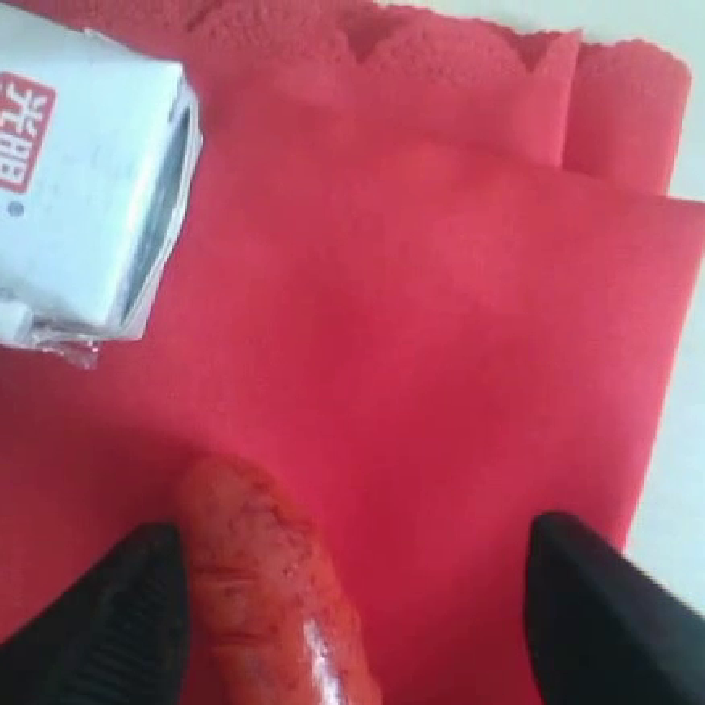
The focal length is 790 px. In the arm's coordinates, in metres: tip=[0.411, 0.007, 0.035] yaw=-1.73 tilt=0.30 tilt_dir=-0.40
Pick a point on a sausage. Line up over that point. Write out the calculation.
Sausage: pixel (276, 628)
Going straight down, the gripper lands at: (333, 504)
Error right in the image ≈ -0.011 m
Error up in the image ≈ -0.017 m
Image right, in the arm's axes = (cos(yaw), sin(yaw)) = (cos(-1.73), sin(-1.73)) = (-0.159, -0.987)
Image up, in the arm's axes = (-sin(yaw), cos(yaw)) = (0.987, -0.159)
Move = error right · image right + error up · image up = -0.011 · (-0.159, -0.987) + (-0.017) · (0.987, -0.159) = (-0.015, 0.014) m
New position = tip + move = (0.411, 0.007) + (-0.015, 0.014) = (0.396, 0.021) m
Length of the move = √((-0.015)² + 0.014²) = 0.021 m
Lined up to begin with (within 0.02 m)? 0.021 ≥ 0.02, so no
